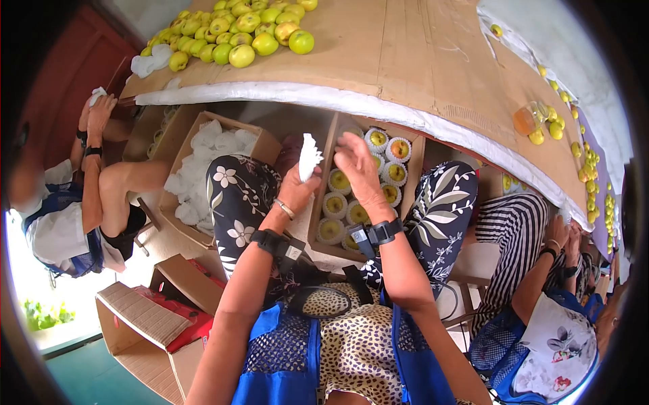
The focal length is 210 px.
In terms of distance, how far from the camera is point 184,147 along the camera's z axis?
57.7 centimetres

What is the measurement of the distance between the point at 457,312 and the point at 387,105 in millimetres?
840

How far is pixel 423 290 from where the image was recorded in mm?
304

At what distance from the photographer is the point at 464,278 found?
69.9cm

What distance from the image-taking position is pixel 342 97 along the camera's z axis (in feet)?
1.241

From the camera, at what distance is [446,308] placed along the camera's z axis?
71.2 cm

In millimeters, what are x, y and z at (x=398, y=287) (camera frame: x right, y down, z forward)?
(130, 132, 319)

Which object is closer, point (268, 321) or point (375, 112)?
point (268, 321)

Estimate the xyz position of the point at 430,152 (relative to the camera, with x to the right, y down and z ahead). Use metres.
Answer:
(0.478, -0.253, 0.804)

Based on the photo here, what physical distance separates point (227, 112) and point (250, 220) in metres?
0.731

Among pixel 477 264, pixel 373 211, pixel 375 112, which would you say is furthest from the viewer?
pixel 477 264

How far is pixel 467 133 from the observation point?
13.79 inches

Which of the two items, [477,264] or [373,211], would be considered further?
[477,264]

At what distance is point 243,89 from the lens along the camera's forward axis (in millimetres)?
389

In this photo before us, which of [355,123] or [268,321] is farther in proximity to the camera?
[355,123]

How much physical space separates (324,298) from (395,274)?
12.7 cm

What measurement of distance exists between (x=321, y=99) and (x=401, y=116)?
0.545 feet

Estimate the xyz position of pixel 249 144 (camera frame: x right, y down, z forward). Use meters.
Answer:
(-0.251, -0.223, 0.657)

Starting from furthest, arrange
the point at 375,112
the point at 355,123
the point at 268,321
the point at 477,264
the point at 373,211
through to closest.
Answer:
the point at 477,264
the point at 355,123
the point at 375,112
the point at 373,211
the point at 268,321

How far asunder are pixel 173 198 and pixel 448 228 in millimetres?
782

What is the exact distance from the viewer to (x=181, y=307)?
1.642ft

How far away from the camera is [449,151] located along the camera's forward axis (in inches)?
30.48

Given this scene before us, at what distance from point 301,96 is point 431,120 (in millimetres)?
277
